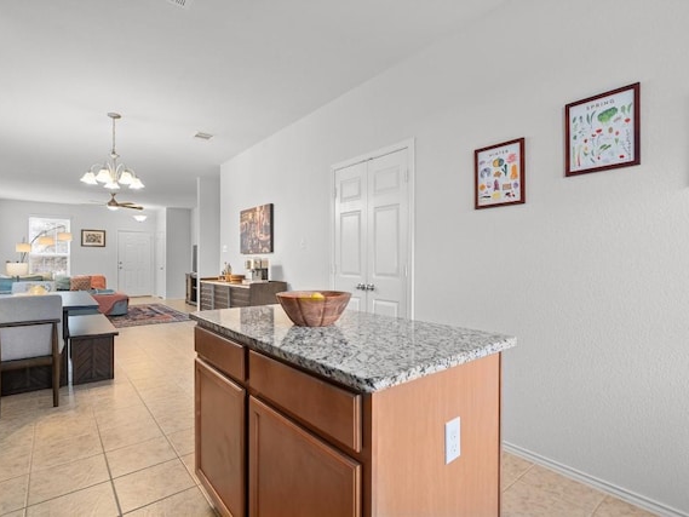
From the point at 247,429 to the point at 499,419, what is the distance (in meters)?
0.89

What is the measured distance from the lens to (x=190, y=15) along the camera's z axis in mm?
2410

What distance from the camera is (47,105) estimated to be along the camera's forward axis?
3.72 metres

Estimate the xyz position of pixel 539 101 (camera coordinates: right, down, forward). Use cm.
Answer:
(111, -90, 215)

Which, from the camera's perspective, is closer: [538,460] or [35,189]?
[538,460]

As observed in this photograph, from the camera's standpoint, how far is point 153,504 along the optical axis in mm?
1764

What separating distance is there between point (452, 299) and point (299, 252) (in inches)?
84.4

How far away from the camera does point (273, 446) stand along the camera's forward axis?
1.20 metres

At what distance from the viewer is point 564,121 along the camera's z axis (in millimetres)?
2034

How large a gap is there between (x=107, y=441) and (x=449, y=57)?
344cm

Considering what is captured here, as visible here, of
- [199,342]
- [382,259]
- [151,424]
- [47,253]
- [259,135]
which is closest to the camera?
[199,342]

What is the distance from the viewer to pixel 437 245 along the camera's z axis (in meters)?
2.71

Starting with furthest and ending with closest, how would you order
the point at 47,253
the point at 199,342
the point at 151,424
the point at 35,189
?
the point at 47,253 → the point at 35,189 → the point at 151,424 → the point at 199,342

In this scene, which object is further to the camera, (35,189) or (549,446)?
(35,189)

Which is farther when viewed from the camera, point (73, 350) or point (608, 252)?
point (73, 350)

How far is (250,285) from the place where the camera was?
4.36 metres

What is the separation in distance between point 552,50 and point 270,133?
3435mm

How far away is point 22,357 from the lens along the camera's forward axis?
9.48ft

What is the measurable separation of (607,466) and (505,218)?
1395mm

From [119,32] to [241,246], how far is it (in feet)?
10.9

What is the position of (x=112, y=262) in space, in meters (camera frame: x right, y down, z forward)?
(-6.80, 0.11, 10.83)

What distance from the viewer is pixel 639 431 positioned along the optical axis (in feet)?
5.85

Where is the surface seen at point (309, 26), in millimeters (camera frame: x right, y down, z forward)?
(-242, -1596, 2560)
